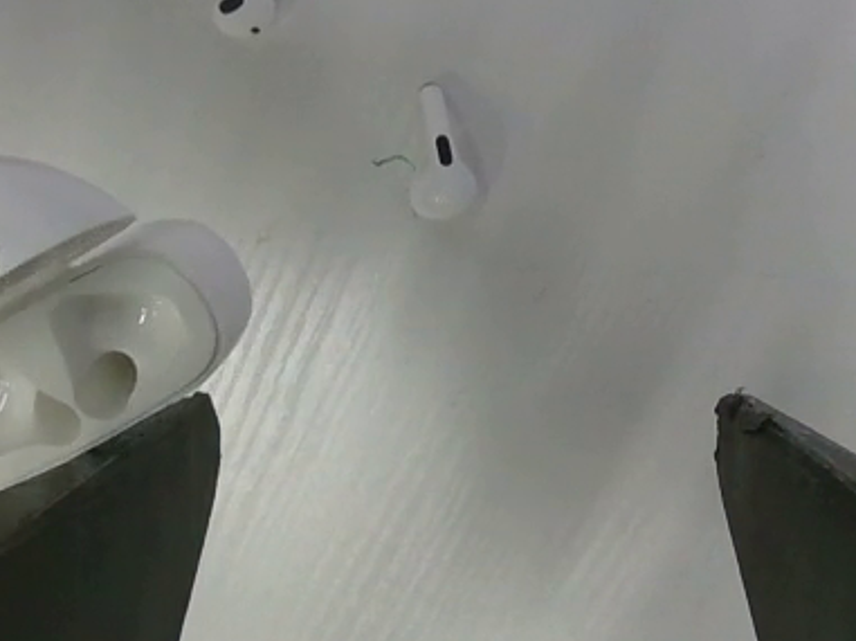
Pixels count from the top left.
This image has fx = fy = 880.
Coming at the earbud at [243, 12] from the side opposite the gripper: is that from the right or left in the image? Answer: left
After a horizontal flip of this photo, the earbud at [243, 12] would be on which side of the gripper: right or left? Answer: right
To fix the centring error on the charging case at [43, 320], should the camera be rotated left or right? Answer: left
